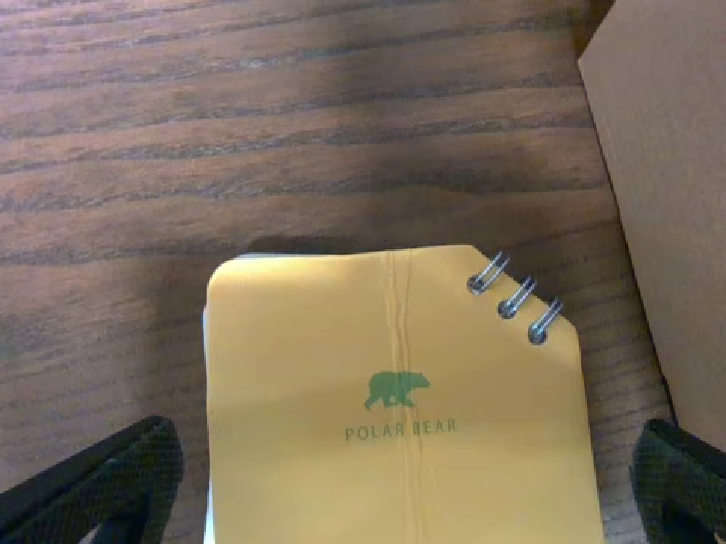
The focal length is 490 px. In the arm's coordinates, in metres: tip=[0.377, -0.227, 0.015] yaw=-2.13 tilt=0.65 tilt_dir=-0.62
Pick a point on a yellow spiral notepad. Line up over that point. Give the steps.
Yellow spiral notepad: pixel (392, 408)
Where the gripper would land: (396, 441)
Gap right in the picture ≈ -0.001 m
Gap up in the picture ≈ 0.007 m
Picture right, in the arm's axes = (cos(yaw), sin(yaw)) = (cos(-2.13), sin(-2.13)) = (-0.531, -0.848)
Picture up, in the arm's axes = (-sin(yaw), cos(yaw)) = (0.848, -0.531)
Move = gap right * picture right + gap up * picture up = -0.001 * (-0.531, -0.848) + 0.007 * (0.848, -0.531) = (0.006, -0.003) m
Goal = tip + move = (0.377, -0.227) + (0.006, -0.003) = (0.383, -0.230) m
Distance to move = sqrt(0.006^2 + (-0.003)^2) = 0.007 m
Lined up to begin with (within 0.02 m)? 0.007 < 0.02, so yes
